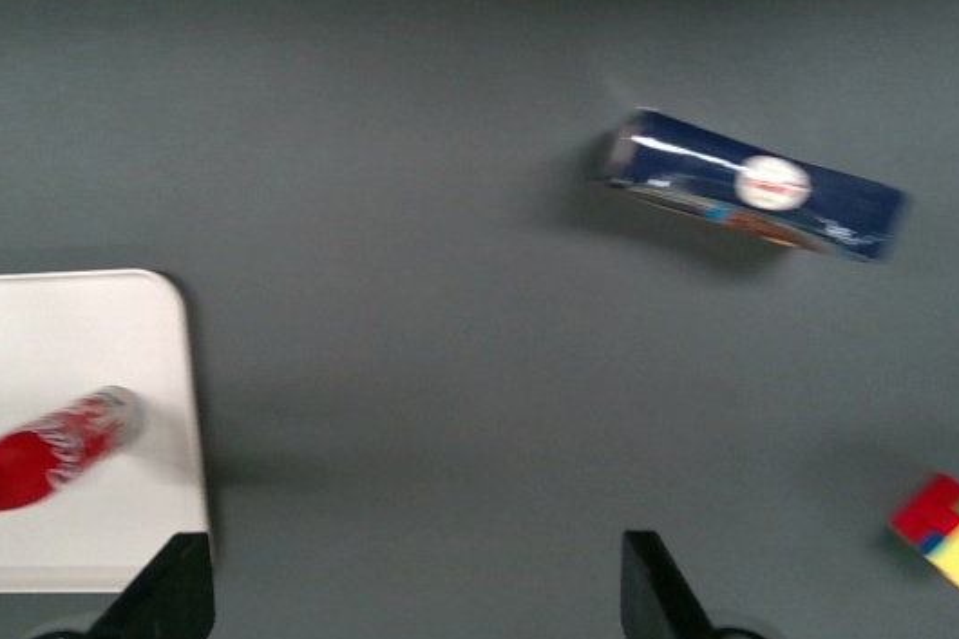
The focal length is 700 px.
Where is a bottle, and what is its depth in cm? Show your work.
Location: (44, 453)
Edges: (6, 436), (38, 501)
Apparent size = sqrt((38 - 6)**2 + (501 - 436)**2) = 72 px
Actual size ~ 4.6 cm
Distance = focal length * actual size / apparent size = 700 * 4.6 / 72 = 44.7 cm
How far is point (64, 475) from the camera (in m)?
0.461
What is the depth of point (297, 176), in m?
0.521
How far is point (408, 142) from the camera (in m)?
0.512
